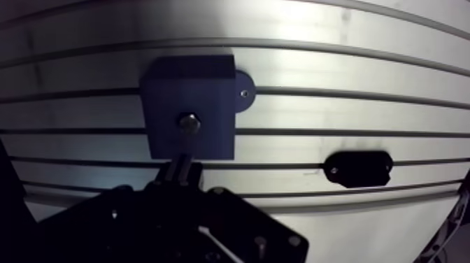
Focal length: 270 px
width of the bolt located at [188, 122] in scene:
1.7 cm
